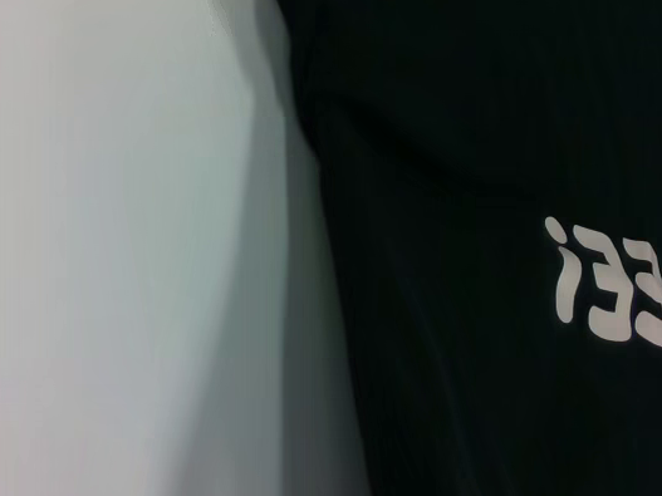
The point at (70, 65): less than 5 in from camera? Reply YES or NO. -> NO
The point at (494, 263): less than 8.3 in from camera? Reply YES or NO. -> NO
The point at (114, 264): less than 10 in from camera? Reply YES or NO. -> YES
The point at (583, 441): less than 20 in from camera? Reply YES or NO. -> YES
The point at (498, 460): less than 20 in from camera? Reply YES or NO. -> YES
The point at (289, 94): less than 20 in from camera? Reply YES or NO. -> YES
